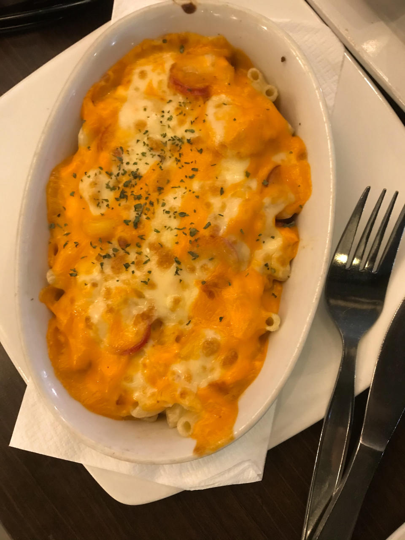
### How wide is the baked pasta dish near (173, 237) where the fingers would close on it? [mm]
Something like 107 millimetres.

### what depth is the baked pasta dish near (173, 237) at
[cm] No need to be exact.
It's 20 centimetres away.

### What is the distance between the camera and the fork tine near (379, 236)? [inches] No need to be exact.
Somewhere near 8 inches.

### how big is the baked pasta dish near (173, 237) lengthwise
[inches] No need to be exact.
7 inches or so.

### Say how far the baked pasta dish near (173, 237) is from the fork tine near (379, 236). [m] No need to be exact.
Roughly 0.09 metres.

